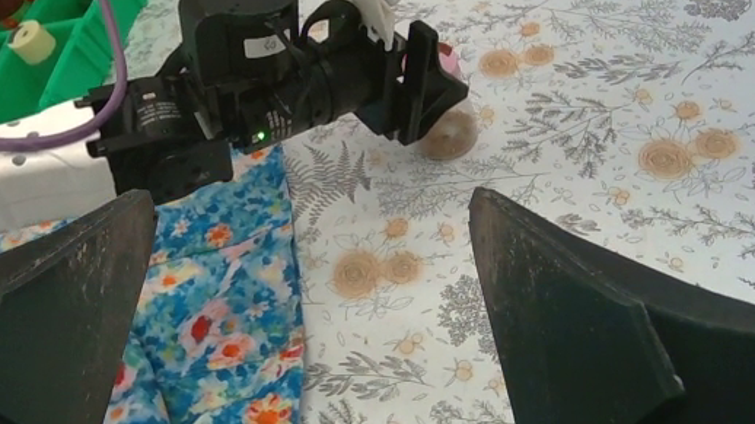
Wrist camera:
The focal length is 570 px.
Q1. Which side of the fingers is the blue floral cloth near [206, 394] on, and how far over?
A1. 91 millimetres left

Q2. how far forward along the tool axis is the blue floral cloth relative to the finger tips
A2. ~56 millimetres

